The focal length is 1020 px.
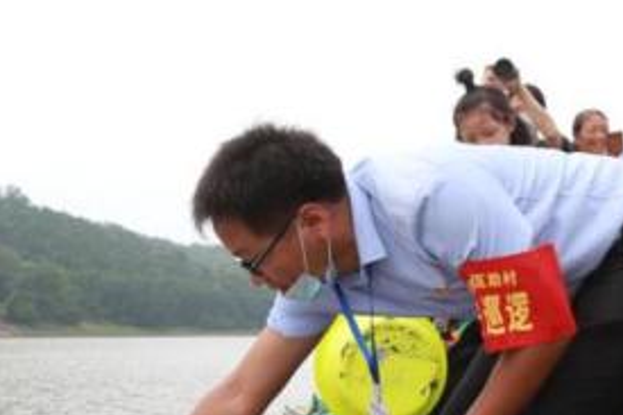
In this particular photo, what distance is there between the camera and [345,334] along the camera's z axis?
4.66m

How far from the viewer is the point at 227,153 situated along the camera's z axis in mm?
2183

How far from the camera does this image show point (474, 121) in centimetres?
434

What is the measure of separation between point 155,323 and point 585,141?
249 ft

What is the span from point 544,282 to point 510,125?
8.25 feet

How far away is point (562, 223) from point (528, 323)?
0.34 metres

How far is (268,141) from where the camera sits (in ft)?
7.15

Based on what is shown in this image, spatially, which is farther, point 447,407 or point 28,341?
point 28,341

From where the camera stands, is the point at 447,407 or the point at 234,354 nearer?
the point at 447,407

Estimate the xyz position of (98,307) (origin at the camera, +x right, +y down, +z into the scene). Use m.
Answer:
(-15.57, 7.40, 76.03)

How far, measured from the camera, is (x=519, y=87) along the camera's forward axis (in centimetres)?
510

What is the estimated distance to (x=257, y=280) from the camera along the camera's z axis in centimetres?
226

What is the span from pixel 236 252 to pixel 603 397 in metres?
0.85

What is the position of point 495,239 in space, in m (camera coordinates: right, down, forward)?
(0.37, 0.06, 2.05)

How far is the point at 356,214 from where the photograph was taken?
2.19 m

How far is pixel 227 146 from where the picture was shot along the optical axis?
2.20 meters

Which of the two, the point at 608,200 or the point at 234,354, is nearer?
the point at 608,200

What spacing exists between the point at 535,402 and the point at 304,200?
67 cm

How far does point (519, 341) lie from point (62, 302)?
241ft

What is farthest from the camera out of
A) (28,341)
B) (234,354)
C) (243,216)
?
(28,341)

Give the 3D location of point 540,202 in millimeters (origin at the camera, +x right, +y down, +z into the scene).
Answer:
(511, -11, 2242)

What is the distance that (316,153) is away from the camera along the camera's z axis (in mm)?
2177

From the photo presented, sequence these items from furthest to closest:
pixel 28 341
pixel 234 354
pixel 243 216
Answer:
pixel 28 341 → pixel 234 354 → pixel 243 216
